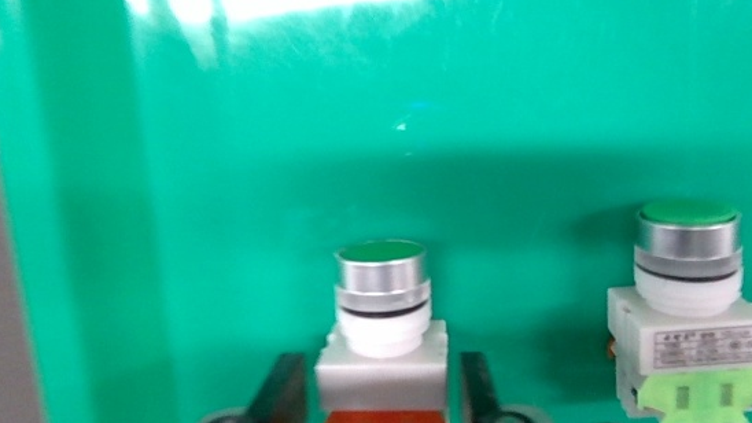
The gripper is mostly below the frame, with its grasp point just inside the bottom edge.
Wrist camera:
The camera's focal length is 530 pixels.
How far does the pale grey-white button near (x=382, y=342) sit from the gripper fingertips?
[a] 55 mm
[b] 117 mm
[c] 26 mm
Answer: c
